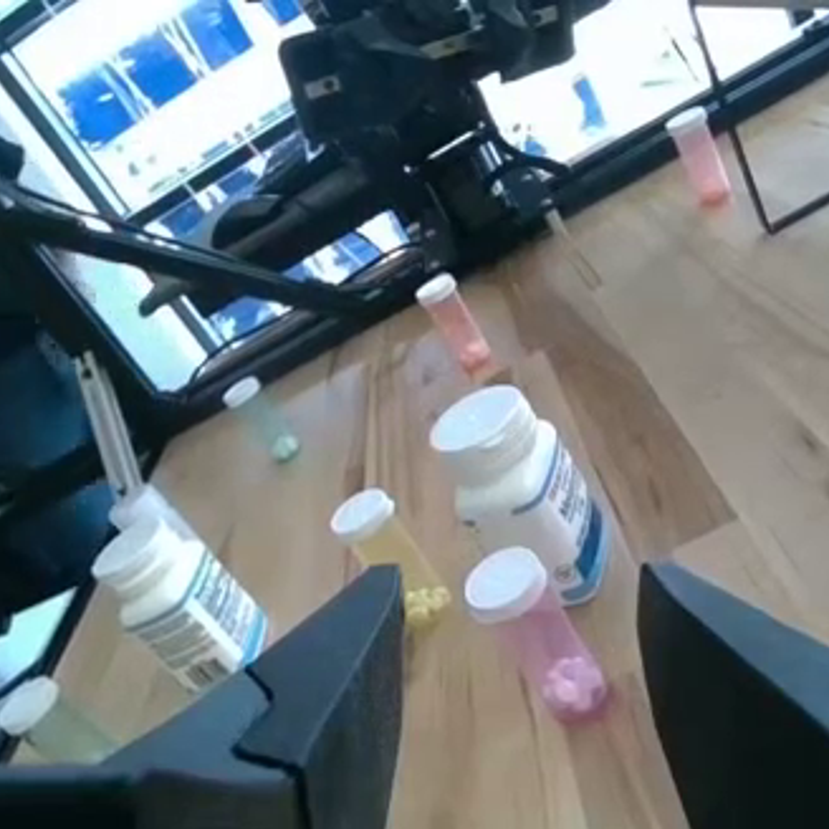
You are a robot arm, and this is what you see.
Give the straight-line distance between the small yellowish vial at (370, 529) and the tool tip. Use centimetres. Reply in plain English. I estimate 23.0 cm.
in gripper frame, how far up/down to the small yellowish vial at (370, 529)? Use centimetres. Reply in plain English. Move the gripper 8.9 cm down.
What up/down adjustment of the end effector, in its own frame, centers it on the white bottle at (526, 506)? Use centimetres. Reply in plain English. It's 6.2 cm down.
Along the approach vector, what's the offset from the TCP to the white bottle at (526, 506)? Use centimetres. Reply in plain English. Roughly 16.9 cm.
